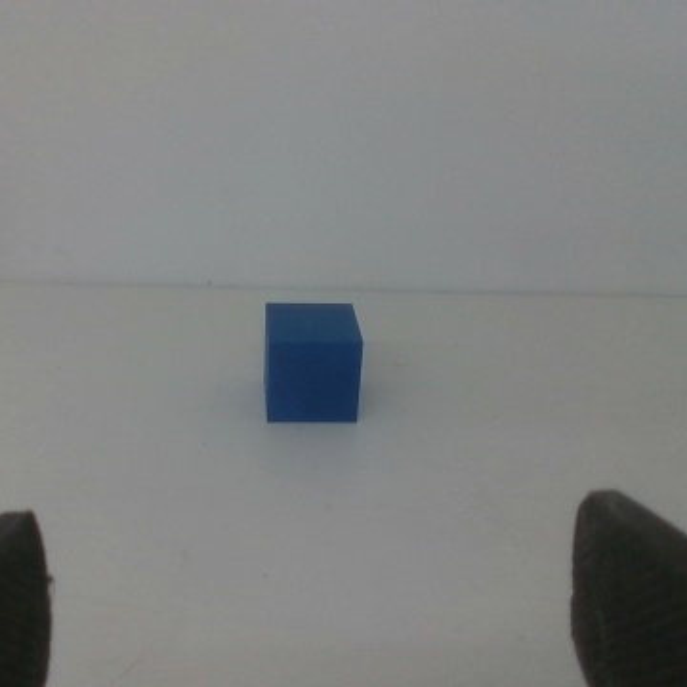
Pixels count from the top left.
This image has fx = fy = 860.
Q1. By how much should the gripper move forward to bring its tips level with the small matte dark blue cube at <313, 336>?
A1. The forward distance from the fingertips along the approach axis to the small matte dark blue cube at <313, 336> is 34.1 centimeters.

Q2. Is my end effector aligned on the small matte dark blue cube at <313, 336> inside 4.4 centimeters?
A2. no

